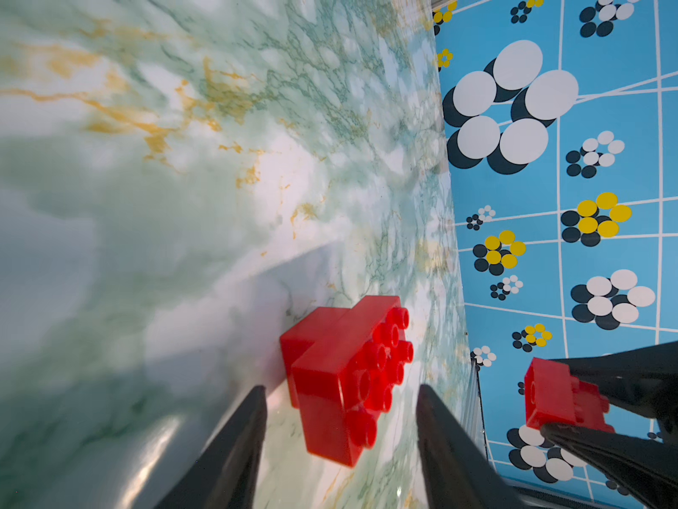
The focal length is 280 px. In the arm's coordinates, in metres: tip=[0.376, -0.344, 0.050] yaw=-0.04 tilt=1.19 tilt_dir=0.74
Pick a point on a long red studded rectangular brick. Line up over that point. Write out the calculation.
Long red studded rectangular brick: at (338, 374)
Going straight down, the gripper lands at: (336, 399)
Gap right in the picture ~ -0.007 m
Gap up in the picture ~ 0.009 m
Picture right, in the arm's axes = (cos(yaw), sin(yaw)) = (cos(-0.04), sin(-0.04)) = (0.999, -0.040)
Picture up, in the arm's axes = (-sin(yaw), cos(yaw)) = (0.040, 0.999)
Move = gap right * picture right + gap up * picture up = -0.007 * (0.999, -0.040) + 0.009 * (0.040, 0.999) = (-0.007, 0.009) m
Goal = tip + move = (0.376, -0.344) + (-0.007, 0.009) = (0.369, -0.335) m
Length of the move = sqrt((-0.007)**2 + 0.009**2) = 0.011 m
Lined up before the move (within 0.02 m)? 0.011 < 0.02, so yes
